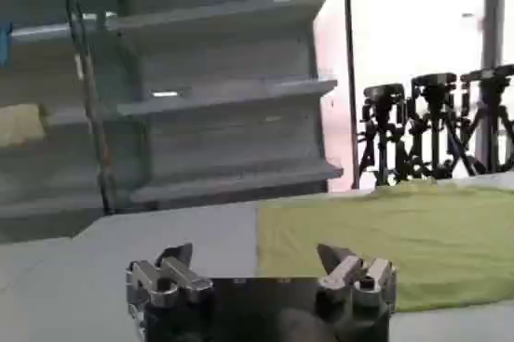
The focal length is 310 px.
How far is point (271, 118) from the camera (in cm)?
159.0
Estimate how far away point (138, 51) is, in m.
1.551
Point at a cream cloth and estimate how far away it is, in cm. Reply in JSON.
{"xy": [17, 124], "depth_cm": 123.2}
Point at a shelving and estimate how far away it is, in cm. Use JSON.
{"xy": [219, 102], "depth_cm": 121.4}
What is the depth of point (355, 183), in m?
1.190
